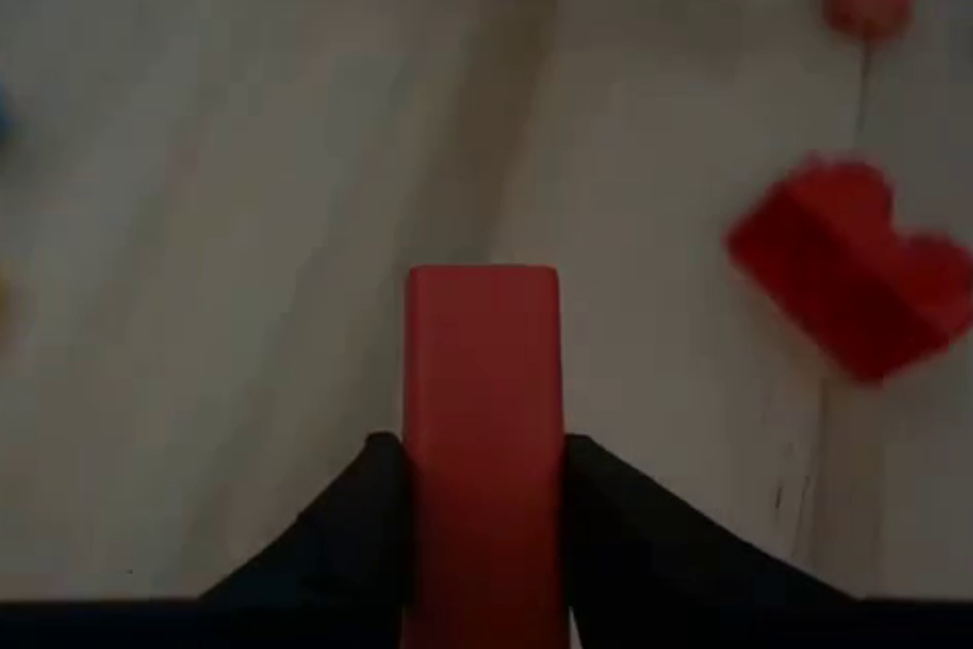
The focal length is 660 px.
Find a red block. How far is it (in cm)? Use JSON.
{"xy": [872, 284], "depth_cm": 18.2}
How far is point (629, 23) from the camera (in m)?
0.248
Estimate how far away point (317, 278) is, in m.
0.208
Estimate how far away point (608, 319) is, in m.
0.207
